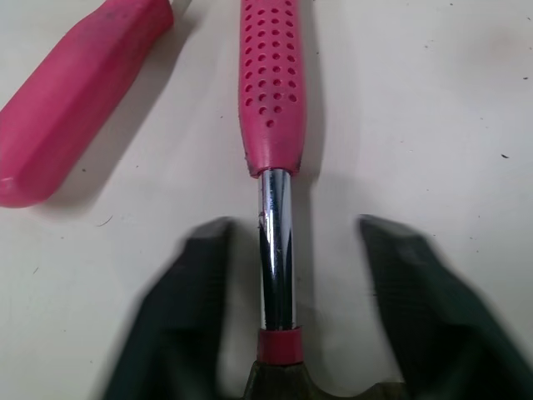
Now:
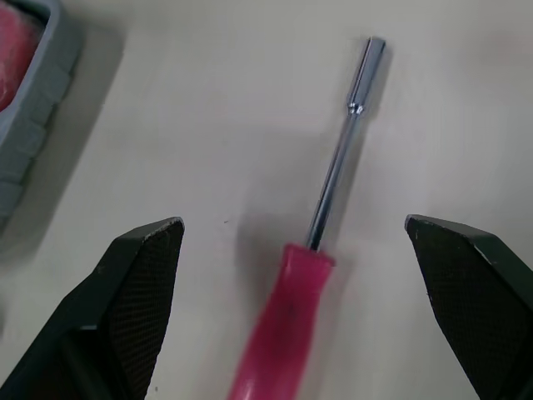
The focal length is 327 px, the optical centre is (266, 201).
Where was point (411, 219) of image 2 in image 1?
on the gripper
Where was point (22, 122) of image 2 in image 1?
out of view
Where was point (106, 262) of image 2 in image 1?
on the gripper
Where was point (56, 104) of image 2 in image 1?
out of view
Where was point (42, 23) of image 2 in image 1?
out of view
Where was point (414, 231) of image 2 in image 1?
on the gripper
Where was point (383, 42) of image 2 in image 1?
out of view
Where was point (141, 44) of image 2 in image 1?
out of view
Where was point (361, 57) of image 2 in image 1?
out of view
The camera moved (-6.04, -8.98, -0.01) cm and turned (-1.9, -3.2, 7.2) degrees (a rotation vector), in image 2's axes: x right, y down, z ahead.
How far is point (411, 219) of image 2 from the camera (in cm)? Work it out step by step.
In image 1: it moves with the camera, so can't triangulate
Depth ≈ 10.0 cm
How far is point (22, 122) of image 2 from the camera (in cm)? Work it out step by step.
In image 1: out of view, so can't triangulate
Depth ≈ 12.3 cm
